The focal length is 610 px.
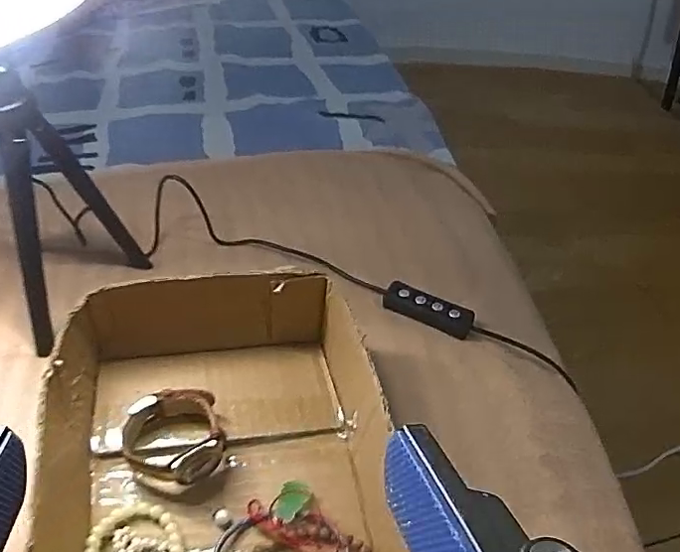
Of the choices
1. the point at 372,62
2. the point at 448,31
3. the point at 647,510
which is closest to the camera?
the point at 647,510

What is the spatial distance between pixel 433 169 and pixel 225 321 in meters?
0.319

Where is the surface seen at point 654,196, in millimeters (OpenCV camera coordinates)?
(737, -177, 1273)

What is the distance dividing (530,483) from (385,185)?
0.327 meters

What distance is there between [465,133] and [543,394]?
1.094m

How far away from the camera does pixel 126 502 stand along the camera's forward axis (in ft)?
1.025

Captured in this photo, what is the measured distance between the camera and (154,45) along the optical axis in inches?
34.90

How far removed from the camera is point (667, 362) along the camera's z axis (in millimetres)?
887

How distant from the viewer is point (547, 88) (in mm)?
1667

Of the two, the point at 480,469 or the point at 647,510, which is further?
the point at 647,510

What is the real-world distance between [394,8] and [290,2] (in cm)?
58.8

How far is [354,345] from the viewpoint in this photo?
1.153ft

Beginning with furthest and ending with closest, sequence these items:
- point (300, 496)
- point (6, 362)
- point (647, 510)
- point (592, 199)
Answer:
point (592, 199)
point (647, 510)
point (6, 362)
point (300, 496)

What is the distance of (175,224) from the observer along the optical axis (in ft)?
1.701

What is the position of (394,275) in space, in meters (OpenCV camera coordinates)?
(0.044, 0.000, 0.489)

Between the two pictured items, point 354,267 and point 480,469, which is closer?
point 480,469

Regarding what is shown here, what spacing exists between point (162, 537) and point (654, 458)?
0.705m

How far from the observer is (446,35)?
5.499 feet

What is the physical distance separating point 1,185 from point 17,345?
0.790ft

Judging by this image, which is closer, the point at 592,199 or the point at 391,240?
the point at 391,240

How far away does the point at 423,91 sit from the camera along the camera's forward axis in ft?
5.144

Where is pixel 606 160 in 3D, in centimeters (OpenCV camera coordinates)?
(66.1, -27.2, 137.5)

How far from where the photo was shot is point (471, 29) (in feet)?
5.505
